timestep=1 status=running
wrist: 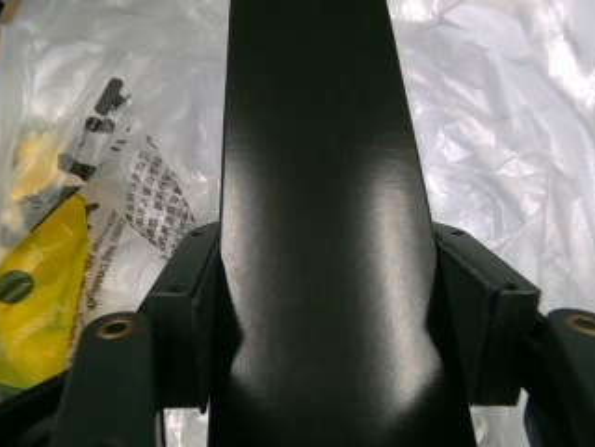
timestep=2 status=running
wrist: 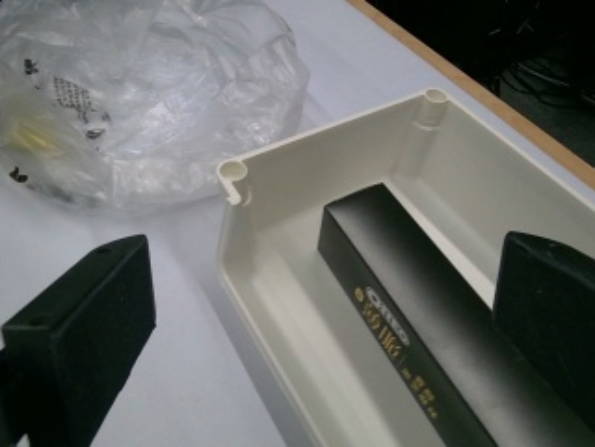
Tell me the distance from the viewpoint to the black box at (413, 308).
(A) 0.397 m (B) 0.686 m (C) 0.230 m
C
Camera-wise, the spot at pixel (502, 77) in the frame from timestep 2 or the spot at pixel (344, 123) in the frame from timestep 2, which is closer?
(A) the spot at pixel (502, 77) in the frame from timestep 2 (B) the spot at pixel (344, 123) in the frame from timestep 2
B
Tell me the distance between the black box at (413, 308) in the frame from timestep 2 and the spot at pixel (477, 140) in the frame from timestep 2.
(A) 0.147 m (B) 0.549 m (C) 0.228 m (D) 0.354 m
A
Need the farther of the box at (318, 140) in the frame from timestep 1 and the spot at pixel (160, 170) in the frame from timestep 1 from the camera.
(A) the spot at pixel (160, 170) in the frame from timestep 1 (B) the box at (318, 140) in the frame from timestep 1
A
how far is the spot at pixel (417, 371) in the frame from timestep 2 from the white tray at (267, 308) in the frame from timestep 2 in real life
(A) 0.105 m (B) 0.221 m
A
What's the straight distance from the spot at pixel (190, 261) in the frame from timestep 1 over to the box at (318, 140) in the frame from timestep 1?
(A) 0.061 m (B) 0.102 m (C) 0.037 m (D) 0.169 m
C
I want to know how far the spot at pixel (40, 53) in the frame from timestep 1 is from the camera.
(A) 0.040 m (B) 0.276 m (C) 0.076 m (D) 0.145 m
D
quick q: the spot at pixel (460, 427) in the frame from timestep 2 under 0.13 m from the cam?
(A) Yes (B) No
B
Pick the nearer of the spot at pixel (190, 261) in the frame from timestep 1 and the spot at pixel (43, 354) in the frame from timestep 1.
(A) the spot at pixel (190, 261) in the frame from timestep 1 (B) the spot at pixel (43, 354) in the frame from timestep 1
A
